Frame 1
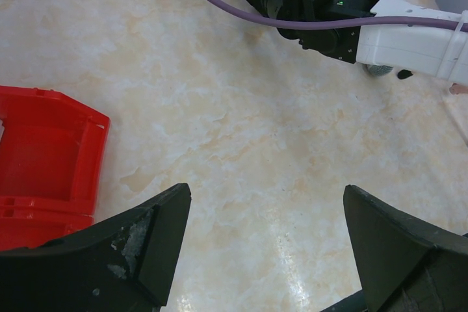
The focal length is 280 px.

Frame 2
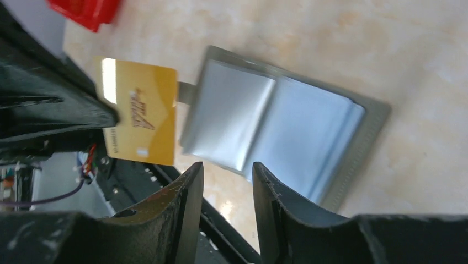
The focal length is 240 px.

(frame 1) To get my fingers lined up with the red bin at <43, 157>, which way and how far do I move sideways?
Left: 10.5in
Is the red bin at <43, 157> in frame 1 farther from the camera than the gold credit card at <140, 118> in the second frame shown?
Yes
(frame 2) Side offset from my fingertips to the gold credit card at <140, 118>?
Left: 2.5in
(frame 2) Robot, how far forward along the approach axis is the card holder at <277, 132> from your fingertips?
1.8in
